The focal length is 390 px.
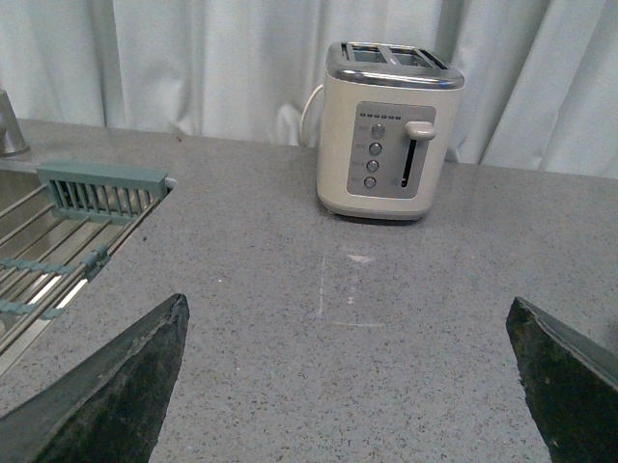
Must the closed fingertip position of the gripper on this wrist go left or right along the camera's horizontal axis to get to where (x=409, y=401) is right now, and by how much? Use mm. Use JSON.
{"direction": "right", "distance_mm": 65}

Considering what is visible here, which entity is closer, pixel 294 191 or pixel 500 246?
pixel 500 246

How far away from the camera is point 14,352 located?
34.8 cm

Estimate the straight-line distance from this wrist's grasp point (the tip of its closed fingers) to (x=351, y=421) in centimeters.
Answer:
20.3

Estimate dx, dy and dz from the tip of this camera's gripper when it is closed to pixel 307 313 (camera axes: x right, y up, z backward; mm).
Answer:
(-11, -52, -255)

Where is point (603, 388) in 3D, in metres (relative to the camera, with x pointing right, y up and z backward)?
(0.054, -0.028, -0.070)

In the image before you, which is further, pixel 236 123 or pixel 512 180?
pixel 236 123

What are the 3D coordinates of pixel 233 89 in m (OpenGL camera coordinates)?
(-0.132, 0.260, -0.674)

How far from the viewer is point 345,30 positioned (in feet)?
1.966

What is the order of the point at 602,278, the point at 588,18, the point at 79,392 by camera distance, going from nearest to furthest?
the point at 79,392
the point at 602,278
the point at 588,18

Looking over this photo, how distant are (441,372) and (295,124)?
0.520 metres

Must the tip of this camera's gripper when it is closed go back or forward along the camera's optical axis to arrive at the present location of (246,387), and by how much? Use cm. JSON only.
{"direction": "forward", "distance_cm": 18.7}

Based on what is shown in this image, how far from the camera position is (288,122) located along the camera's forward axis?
27.61 inches

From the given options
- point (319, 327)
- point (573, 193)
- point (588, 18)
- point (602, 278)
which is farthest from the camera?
point (573, 193)

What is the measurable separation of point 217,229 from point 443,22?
46.7cm

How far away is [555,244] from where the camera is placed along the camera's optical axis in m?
0.483

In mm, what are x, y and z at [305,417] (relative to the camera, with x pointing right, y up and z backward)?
(-2, -127, -271)

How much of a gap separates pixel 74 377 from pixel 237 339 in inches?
10.49

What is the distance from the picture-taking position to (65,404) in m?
0.062

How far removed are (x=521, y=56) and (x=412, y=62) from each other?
225 millimetres

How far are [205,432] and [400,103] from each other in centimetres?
34.9

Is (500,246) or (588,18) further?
(588,18)

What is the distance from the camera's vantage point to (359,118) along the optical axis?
41.3 centimetres

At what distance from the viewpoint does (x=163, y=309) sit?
8.9 cm

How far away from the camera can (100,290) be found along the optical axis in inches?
14.50

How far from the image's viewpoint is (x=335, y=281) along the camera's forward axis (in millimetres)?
397

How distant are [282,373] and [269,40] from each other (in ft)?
1.767
